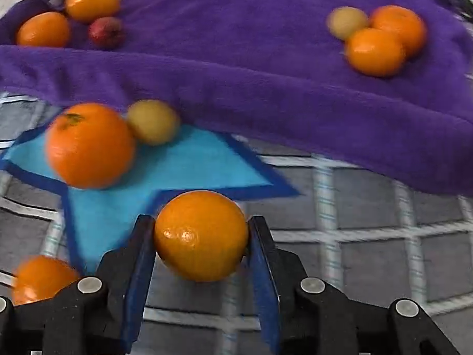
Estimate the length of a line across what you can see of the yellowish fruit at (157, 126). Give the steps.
True size: about 2.5 cm
Edge pixels: (141, 100), (167, 142)
Apparent size = sqrt((167 - 141)^2 + (142 - 100)^2) = 49 px
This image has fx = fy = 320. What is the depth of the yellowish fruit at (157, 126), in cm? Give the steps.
Depth = focal length * true size / apparent size = 320 * 2.5 / 49 = 16.3 cm
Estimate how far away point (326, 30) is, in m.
0.208
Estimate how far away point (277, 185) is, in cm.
14.8
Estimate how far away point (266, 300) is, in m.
0.077
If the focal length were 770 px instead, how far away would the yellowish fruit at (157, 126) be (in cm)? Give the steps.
Depth = focal length * true size / apparent size = 770 * 2.5 / 49 = 39.3 cm
